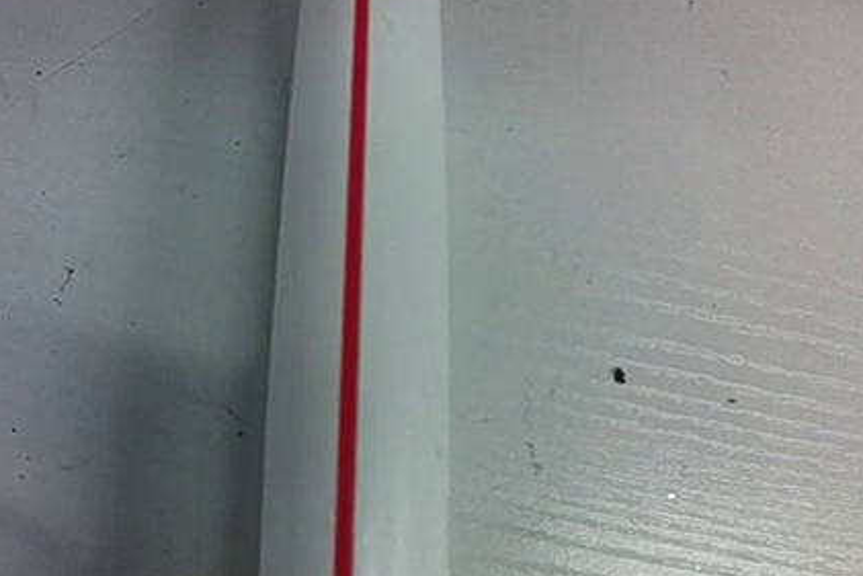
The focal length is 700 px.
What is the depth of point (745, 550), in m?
0.096
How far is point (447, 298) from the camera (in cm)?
11.5
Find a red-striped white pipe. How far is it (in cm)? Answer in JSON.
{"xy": [357, 466], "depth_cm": 8.9}
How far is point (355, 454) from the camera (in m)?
0.089
